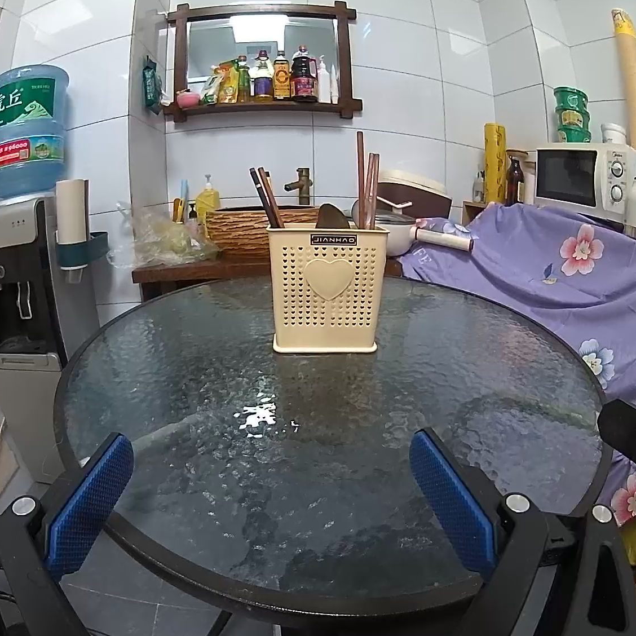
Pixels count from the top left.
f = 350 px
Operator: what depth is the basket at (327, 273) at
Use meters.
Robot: 0.391 meters
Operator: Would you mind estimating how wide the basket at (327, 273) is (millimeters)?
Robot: 130 millimeters
